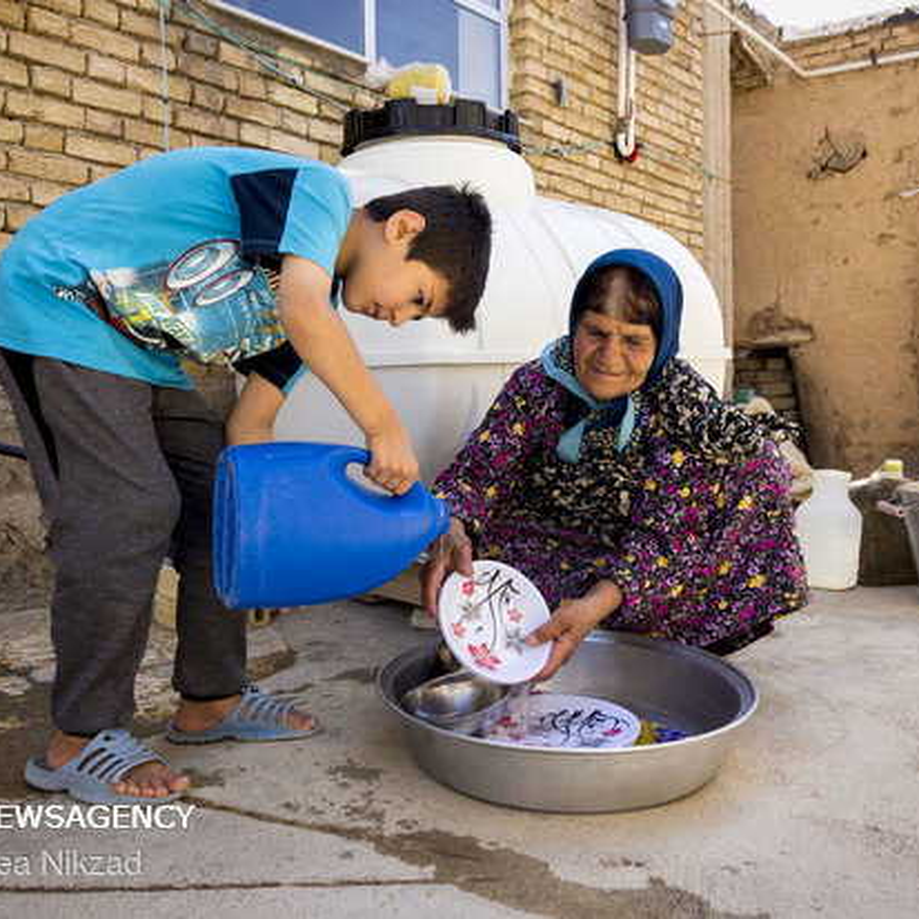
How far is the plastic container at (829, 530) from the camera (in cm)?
289.6
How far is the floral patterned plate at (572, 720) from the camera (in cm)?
164.5
